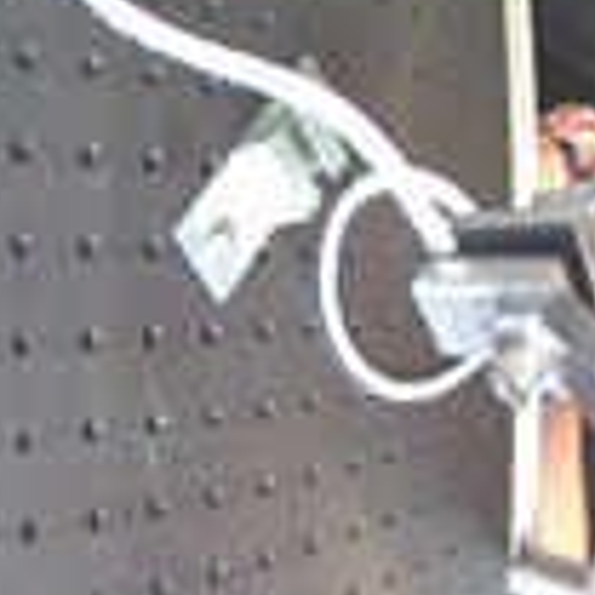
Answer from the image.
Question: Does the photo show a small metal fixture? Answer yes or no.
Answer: yes

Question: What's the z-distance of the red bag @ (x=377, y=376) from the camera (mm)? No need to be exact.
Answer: not in the image

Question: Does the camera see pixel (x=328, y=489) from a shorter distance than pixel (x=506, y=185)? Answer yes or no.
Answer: yes

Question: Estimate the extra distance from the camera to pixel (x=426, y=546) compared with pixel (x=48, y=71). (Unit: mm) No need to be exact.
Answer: approximately 115 millimetres

